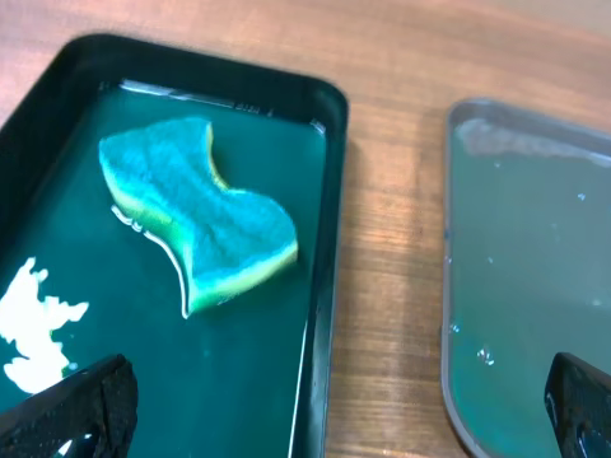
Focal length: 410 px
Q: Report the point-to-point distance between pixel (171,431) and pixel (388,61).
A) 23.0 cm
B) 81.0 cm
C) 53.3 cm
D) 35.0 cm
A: D)
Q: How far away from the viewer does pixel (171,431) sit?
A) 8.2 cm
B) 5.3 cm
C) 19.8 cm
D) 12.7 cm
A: C)
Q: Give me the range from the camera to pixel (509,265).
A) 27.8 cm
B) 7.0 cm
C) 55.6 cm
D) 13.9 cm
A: A)
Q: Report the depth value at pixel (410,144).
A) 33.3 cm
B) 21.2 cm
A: A)
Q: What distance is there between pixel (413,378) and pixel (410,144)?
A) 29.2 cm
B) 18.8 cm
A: B)
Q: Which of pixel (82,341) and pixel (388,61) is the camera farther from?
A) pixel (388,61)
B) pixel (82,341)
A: A)
